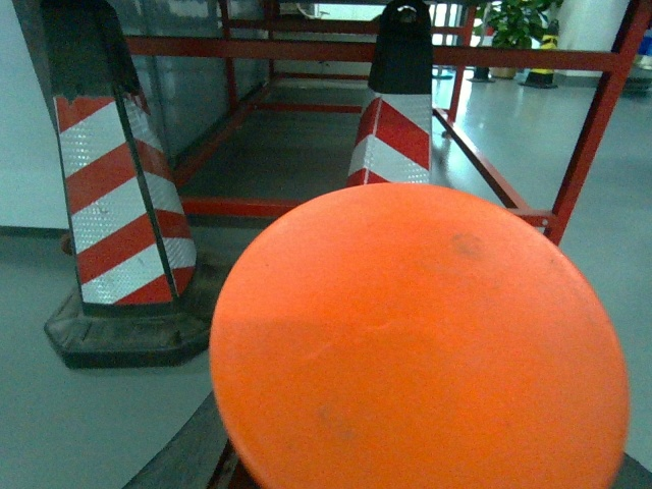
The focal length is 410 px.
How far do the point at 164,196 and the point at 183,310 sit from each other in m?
0.245

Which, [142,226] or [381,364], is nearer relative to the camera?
[381,364]

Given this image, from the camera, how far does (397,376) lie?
6.7 centimetres

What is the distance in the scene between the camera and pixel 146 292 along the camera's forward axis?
32.80 inches

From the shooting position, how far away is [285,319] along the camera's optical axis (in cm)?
7.4

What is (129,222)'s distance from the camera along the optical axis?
2.523 feet

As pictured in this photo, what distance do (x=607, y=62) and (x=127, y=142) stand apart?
103.9 centimetres

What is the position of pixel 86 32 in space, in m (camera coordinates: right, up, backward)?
(-0.384, 0.348, -0.633)

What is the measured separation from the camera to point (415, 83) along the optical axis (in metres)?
0.720

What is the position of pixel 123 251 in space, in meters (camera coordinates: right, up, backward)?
(-0.405, 0.009, -0.790)

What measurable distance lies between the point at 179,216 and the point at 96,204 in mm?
178

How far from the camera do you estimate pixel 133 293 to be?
828 millimetres

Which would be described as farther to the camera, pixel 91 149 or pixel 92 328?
pixel 92 328

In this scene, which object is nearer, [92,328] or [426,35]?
[426,35]

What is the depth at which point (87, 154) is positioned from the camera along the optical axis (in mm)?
704

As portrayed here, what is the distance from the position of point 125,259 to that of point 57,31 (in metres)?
0.392

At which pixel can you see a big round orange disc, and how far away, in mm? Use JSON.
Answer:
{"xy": [417, 347], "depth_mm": 69}

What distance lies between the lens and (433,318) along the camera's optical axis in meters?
0.071
